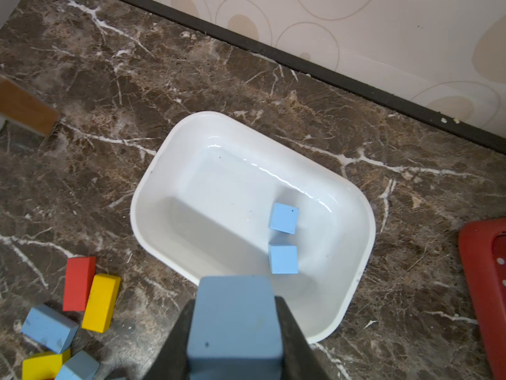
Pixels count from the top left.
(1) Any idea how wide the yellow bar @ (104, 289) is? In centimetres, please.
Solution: Looks like 3.3cm.
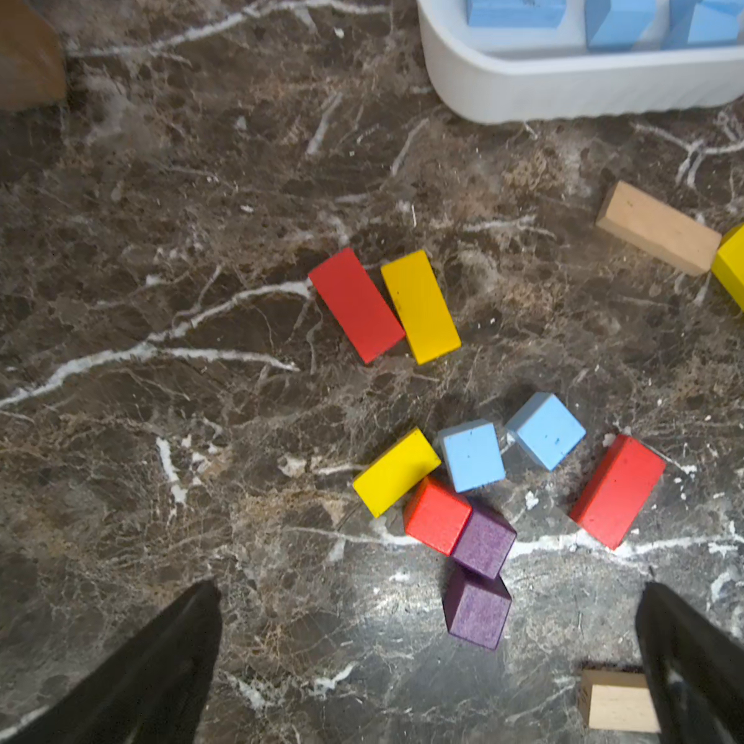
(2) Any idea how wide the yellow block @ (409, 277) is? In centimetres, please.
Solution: Looks like 2.8cm.
